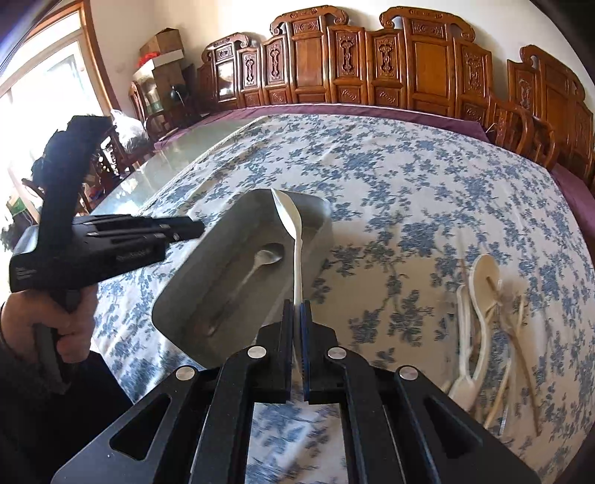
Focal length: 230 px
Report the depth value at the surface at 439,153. 38.7 cm.
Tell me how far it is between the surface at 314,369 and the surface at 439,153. 50.0 cm.
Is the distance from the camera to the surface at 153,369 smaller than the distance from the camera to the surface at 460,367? No.
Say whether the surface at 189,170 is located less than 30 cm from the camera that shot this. No.
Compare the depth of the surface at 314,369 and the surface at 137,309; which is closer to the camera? The surface at 314,369.
